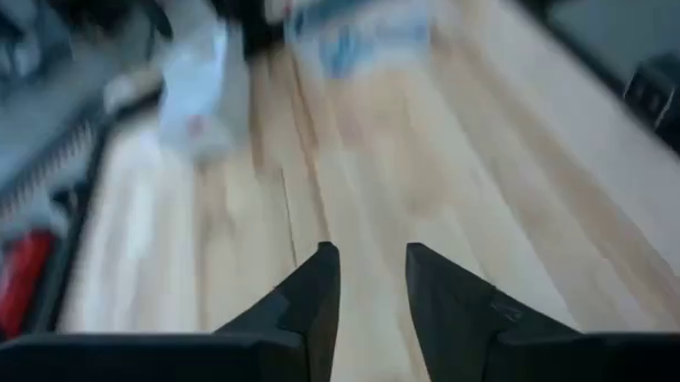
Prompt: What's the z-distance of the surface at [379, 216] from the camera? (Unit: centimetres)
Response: The surface at [379, 216] sits about 38.8 cm away.

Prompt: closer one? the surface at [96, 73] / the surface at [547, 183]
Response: Looks like the surface at [547, 183].

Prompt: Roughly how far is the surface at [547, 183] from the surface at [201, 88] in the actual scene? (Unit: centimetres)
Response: Looks like 45.1 cm.

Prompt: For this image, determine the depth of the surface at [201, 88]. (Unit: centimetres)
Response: I'd say 51.6 cm.

